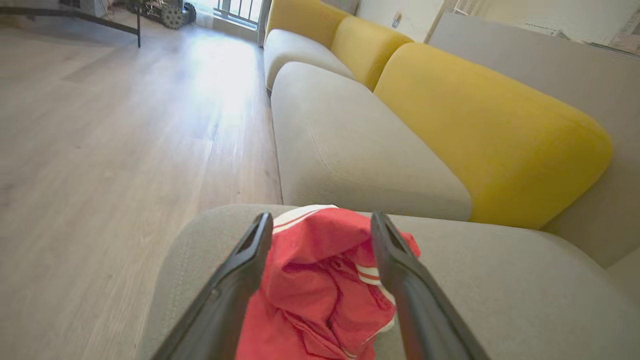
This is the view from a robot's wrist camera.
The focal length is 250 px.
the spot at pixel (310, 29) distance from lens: 97 in.
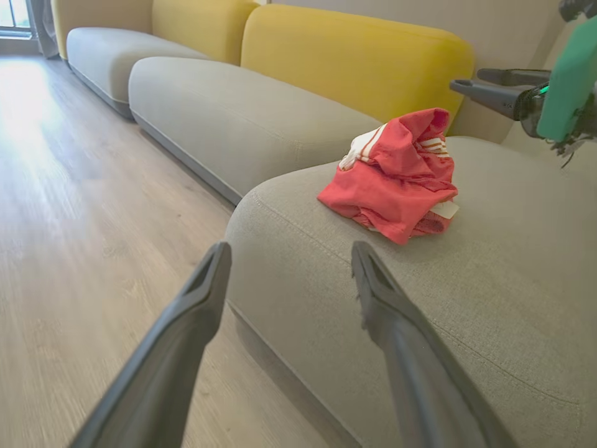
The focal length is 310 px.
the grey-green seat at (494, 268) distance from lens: 15 in.
